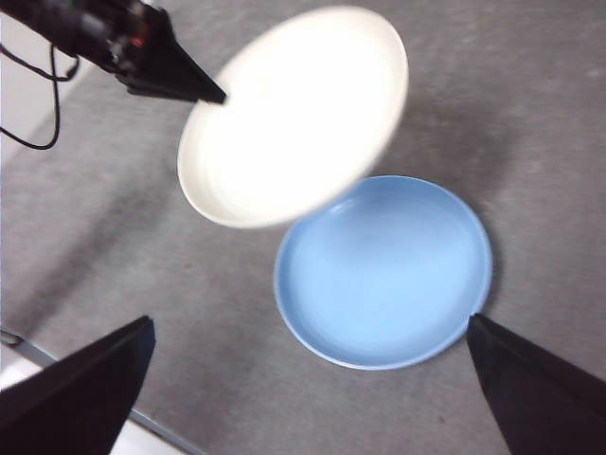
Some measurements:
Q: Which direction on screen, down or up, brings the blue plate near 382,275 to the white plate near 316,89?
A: Up.
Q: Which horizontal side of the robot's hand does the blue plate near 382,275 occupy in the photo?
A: Right.
